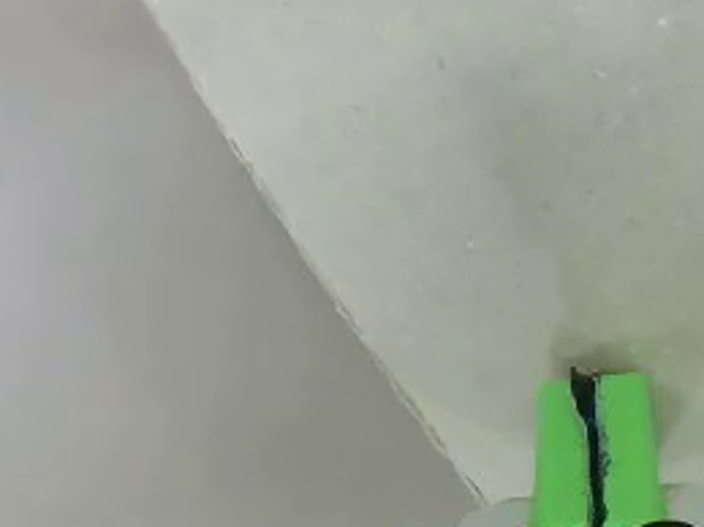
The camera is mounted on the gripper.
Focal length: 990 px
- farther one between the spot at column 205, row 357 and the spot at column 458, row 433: The spot at column 205, row 357.
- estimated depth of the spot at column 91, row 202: 26.2 centimeters.
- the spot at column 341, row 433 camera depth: 27.7 centimeters.
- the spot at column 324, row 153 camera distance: 13.7 centimeters.
